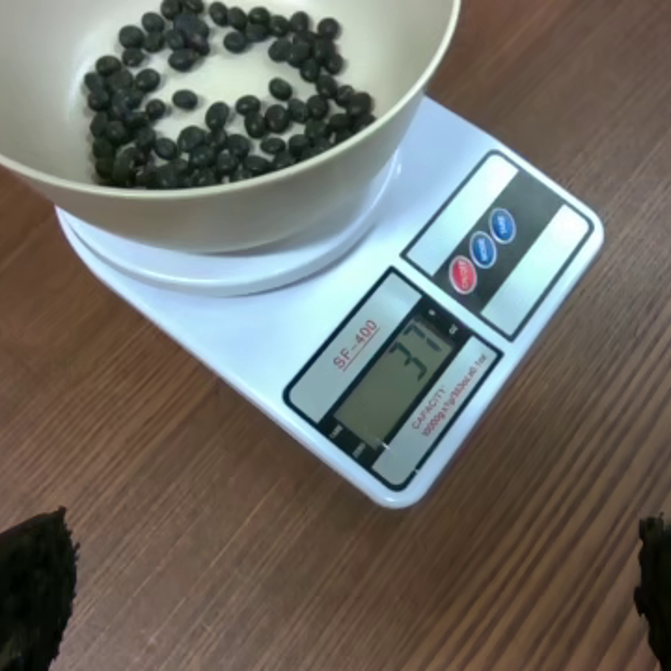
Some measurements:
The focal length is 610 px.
You point straight at the white bowl @ column 0, row 54 after moving 12.6cm to the left and 6.9cm up.
Only counting the approach direction, the white bowl @ column 0, row 54 is forward of the fingertip plane by 15.7cm.
The white scale @ column 369, row 323 lies roughly 14.1cm from the fingertips.
